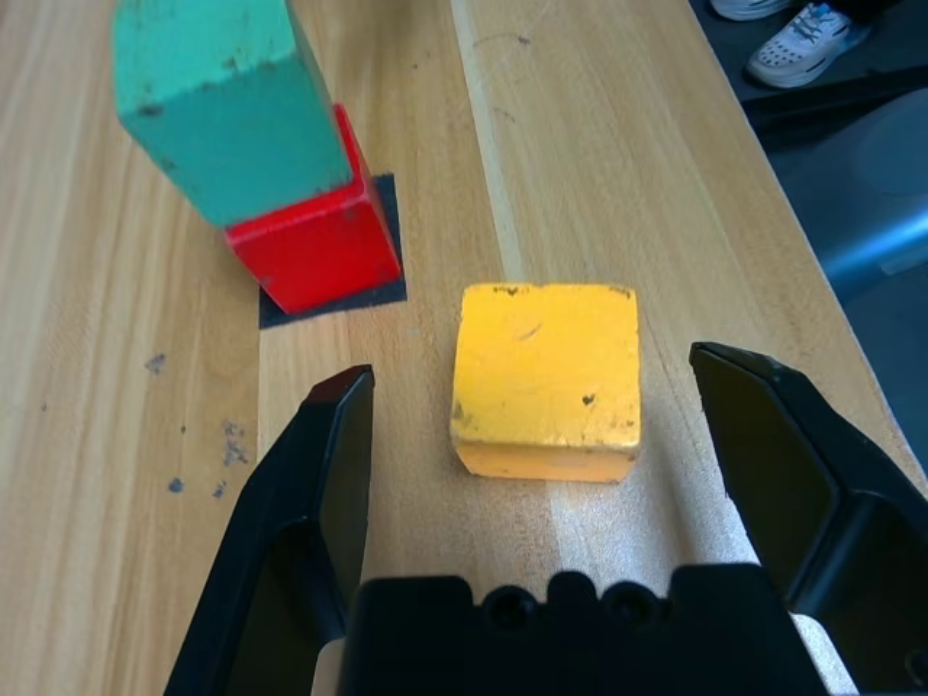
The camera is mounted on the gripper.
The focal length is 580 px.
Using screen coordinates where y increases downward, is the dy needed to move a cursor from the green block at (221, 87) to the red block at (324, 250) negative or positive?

positive

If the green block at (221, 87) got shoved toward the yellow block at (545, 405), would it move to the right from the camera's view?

yes

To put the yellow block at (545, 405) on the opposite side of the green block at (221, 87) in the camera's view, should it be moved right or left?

left

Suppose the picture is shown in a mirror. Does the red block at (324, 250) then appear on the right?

yes

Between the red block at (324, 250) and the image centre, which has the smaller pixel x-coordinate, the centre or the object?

the object

